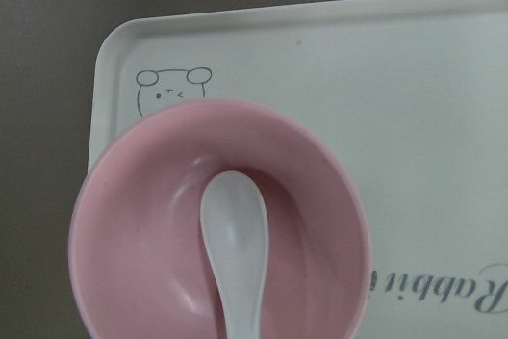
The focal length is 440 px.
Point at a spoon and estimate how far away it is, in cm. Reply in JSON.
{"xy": [234, 215], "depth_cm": 25.9}
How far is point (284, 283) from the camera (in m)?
0.242
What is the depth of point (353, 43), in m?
0.291
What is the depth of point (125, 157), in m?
0.229
